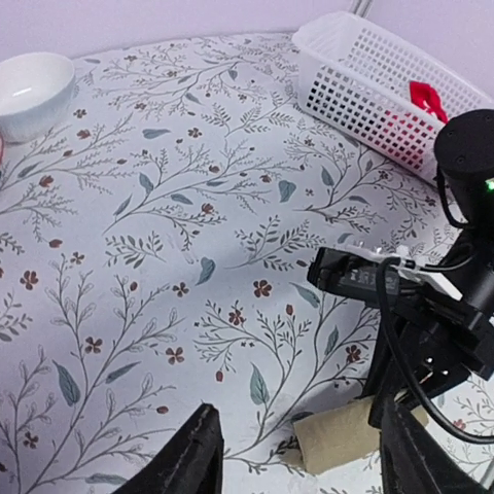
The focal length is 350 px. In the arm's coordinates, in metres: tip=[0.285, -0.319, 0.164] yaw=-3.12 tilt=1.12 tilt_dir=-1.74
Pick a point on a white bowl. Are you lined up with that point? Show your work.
White bowl: pixel (23, 95)
Going straight down, the gripper lands at: (219, 443)
Offset right in the picture ~ -0.279 m
Offset up in the picture ~ 0.284 m
Picture right, in the arm's axes = (cos(yaw), sin(yaw)) = (cos(-3.12), sin(-3.12)) = (-1.000, -0.022)
Picture up, in the arm's axes = (-sin(yaw), cos(yaw)) = (0.022, -1.000)
Move = offset right * picture right + offset up * picture up = -0.279 * (-1.000, -0.022) + 0.284 * (0.022, -1.000) = (0.285, -0.278) m
New position = tip + move = (0.285, -0.319) + (0.285, -0.278) = (0.570, -0.597) m
Length of the move = sqrt(0.285**2 + (-0.278)**2) = 0.398 m
Lined up (within 0.02 m)? 0.398 >= 0.02, so no
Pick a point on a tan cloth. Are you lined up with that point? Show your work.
Tan cloth: pixel (339, 436)
Going straight down, the gripper lands at: (219, 443)
Offset right in the picture ~ 0.075 m
Offset up in the picture ~ 0.006 m
Picture right, in the arm's axes = (cos(yaw), sin(yaw)) = (cos(-3.12), sin(-3.12)) = (-1.000, -0.022)
Picture up, in the arm's axes = (-sin(yaw), cos(yaw)) = (0.022, -1.000)
Move = offset right * picture right + offset up * picture up = 0.075 * (-1.000, -0.022) + 0.006 * (0.022, -1.000) = (-0.075, -0.008) m
New position = tip + move = (0.285, -0.319) + (-0.075, -0.008) = (0.210, -0.327) m
Length of the move = sqrt((-0.075)**2 + (-0.008)**2) = 0.075 m
Lined up (within 0.02 m)? 0.075 >= 0.02, so no
